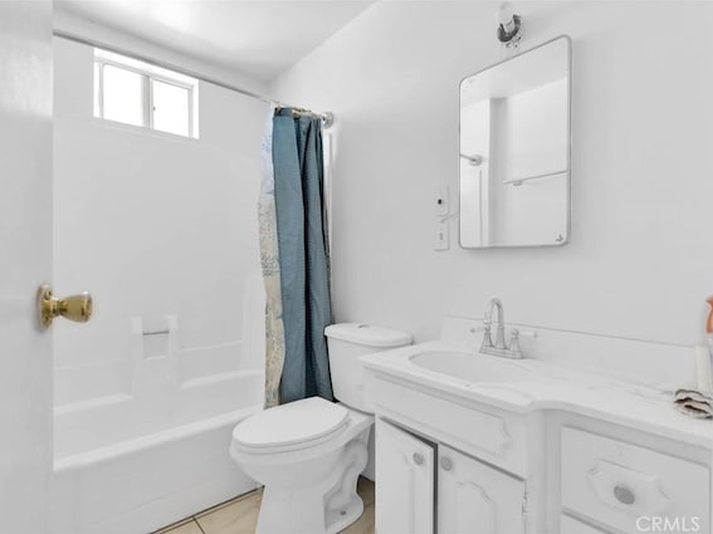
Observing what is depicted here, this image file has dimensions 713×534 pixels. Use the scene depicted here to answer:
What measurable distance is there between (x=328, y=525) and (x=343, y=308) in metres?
0.99

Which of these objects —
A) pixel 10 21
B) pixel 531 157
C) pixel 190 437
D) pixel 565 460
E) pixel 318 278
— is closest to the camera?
pixel 10 21

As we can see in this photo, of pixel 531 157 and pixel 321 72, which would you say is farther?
pixel 321 72

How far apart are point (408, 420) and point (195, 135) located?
2160 millimetres

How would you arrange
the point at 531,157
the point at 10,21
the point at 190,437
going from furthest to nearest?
the point at 190,437 → the point at 531,157 → the point at 10,21

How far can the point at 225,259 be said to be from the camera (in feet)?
8.17

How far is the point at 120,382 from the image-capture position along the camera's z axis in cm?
207

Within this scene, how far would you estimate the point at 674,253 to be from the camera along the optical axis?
1.02 metres

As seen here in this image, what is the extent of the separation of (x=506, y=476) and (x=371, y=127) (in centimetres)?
160

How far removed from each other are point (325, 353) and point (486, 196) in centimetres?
112

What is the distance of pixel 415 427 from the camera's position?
1.14m

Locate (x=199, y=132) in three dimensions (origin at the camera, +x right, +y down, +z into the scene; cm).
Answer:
(-100, -85, 239)

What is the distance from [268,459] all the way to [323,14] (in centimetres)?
208

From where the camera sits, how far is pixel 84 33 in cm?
196

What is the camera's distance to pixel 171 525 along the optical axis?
1.62 m

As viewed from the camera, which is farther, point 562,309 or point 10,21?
point 562,309

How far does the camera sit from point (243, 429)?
1.46 m

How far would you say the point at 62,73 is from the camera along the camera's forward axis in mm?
1887

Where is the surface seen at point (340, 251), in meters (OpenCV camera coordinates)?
(-0.09, -0.08, 2.12)

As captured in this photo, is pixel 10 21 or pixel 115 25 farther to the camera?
pixel 115 25

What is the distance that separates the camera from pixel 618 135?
3.64 ft

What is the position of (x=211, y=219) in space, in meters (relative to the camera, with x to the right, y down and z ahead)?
(-0.94, -0.31, 2.45)

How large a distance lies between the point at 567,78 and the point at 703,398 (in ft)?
3.14
